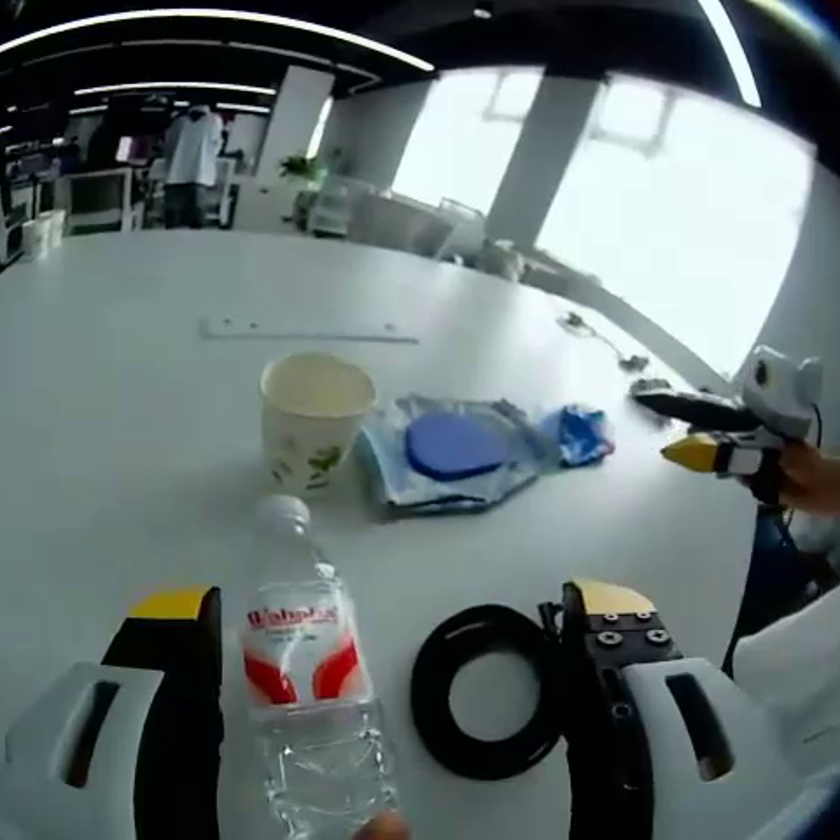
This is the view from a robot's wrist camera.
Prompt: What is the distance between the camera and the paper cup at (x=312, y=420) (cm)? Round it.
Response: 20

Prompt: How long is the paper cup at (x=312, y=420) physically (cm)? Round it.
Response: 9

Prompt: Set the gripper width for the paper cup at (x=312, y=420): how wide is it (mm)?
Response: 58

